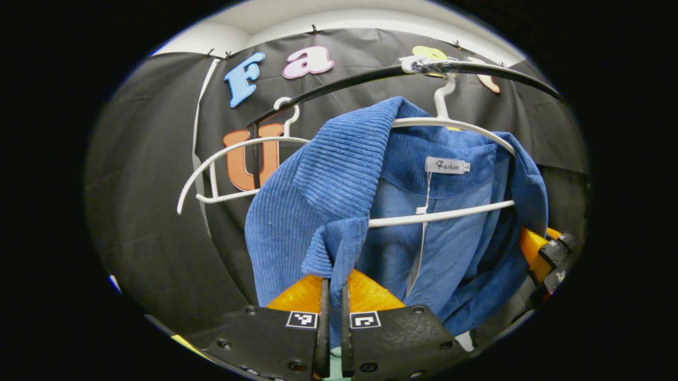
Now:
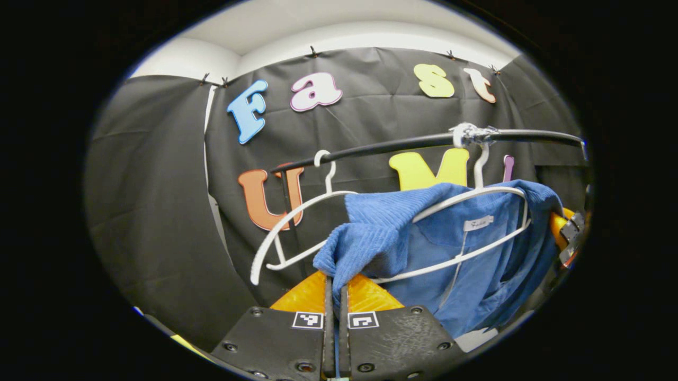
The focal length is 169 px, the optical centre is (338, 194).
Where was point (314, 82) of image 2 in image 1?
[309, 54]
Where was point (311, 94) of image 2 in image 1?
[304, 64]
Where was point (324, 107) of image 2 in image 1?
[314, 75]
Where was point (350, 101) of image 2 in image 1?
[341, 71]
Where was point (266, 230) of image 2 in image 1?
[241, 191]
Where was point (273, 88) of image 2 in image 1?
[269, 59]
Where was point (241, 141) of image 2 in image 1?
[232, 104]
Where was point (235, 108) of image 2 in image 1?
[232, 76]
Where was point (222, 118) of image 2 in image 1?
[218, 86]
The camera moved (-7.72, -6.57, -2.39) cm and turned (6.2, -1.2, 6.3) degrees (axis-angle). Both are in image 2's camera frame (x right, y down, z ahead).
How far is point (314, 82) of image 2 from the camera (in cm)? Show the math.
In image 1: (309, 54)
Lens distortion: too large to triangulate
Depth ≈ 52.8 cm
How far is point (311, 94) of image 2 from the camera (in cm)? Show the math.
In image 1: (304, 64)
Lens distortion: too large to triangulate
Depth ≈ 54.2 cm
